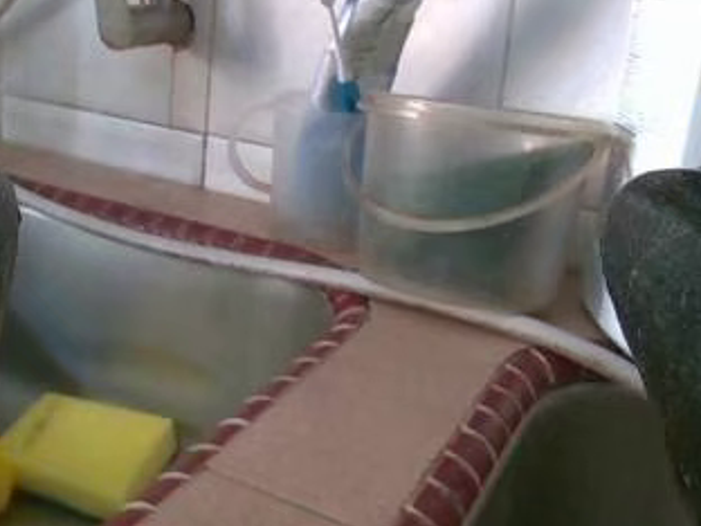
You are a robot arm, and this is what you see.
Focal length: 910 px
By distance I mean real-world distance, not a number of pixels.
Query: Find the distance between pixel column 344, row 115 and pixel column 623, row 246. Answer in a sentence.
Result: It's about 15.0 inches.
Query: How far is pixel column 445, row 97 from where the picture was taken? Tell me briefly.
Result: Somewhere near 20.4 inches.
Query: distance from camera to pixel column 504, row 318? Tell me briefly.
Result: Somewhere near 16.5 inches.
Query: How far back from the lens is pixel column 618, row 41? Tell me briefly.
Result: Close to 18.7 inches.
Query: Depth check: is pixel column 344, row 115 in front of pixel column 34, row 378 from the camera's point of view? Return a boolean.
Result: True
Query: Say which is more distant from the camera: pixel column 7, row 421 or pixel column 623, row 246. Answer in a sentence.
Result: Pixel column 7, row 421 is more distant.
